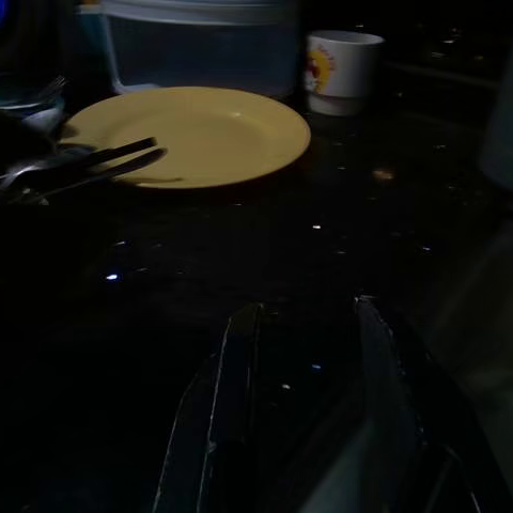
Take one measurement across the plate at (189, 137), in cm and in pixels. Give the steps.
True span ≈ 19.7 cm
Edges: (85, 144), (309, 130)
Apparent span = √((309 − 85)² + (144 − 130)²) = 224 px
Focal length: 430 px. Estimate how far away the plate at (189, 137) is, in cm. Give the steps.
Depth = focal length × true span / apparent span = 430 × 19.7 / 224 = 37.8 cm
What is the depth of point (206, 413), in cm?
7.3
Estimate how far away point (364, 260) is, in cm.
27.0
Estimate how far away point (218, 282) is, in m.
0.24
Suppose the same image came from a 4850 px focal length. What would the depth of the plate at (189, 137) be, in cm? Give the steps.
Depth = focal length × true span / apparent span = 4850 × 19.7 / 224 = 426.5 cm
